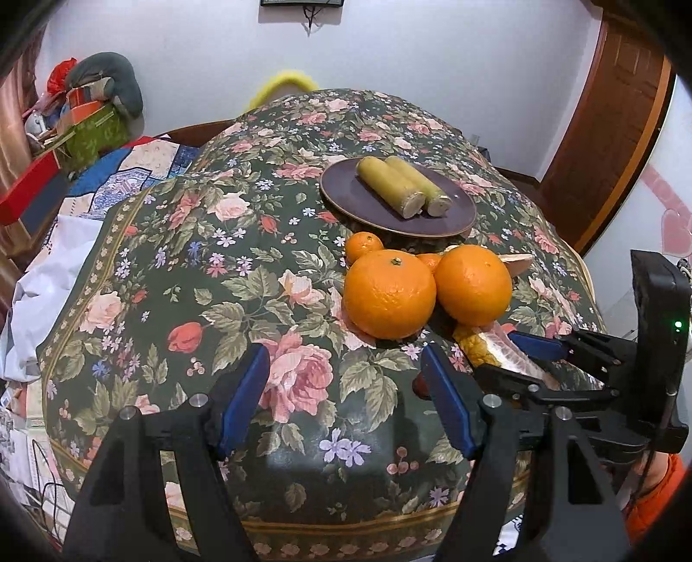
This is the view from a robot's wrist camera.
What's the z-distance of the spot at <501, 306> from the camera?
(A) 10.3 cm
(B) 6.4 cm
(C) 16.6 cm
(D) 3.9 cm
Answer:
(C) 16.6 cm
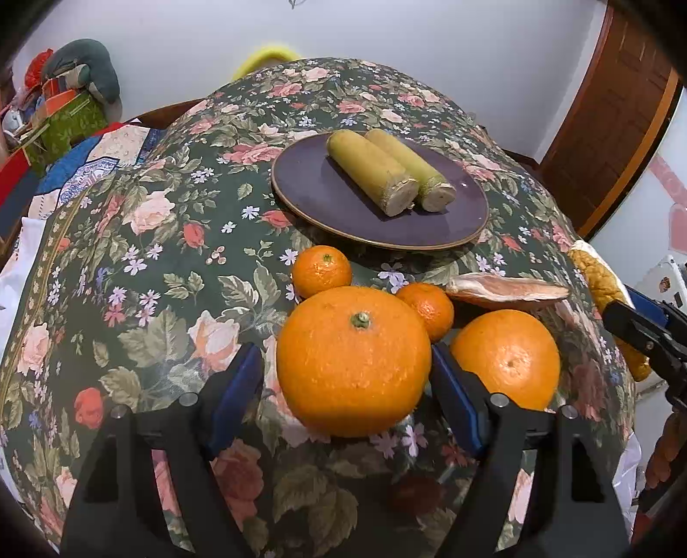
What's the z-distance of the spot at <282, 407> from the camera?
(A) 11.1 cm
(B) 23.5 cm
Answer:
(A) 11.1 cm
